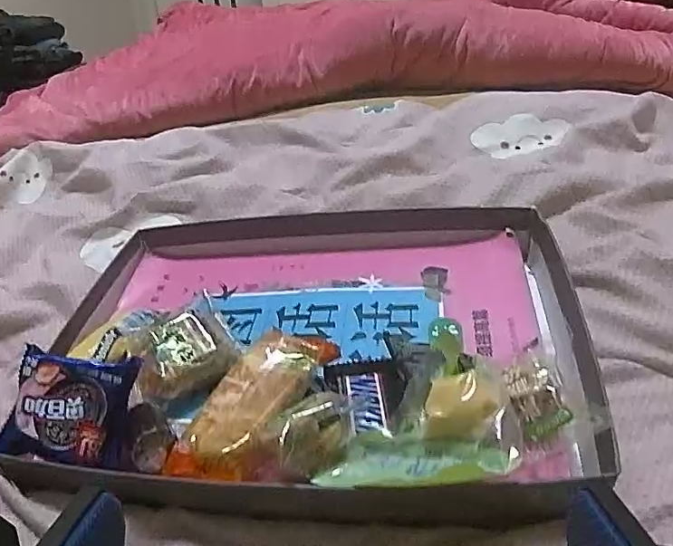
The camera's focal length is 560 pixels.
I need to know if pixel column 649, row 44 is closer than 510 mm to the camera.
A: No
B: Yes
Answer: A
Which is further off, pixel column 118, row 450 or pixel column 72, row 139?
A: pixel column 118, row 450
B: pixel column 72, row 139
Answer: B
I want to know how far pixel column 284, row 476 is from the camera.
A: 431 mm
B: 225 mm
C: 62 mm
D: 118 mm
Answer: B
Report the depth value at pixel column 187, row 536.
A: 225 mm
B: 323 mm
Answer: A
What distance is pixel column 667, row 42 from the camera at?
A: 699 mm
B: 2044 mm
C: 408 mm
D: 1195 mm
Answer: A
What depth would a depth sensor at the camera report for pixel column 504, row 349?
A: 300 mm
B: 646 mm
C: 140 mm
Answer: A
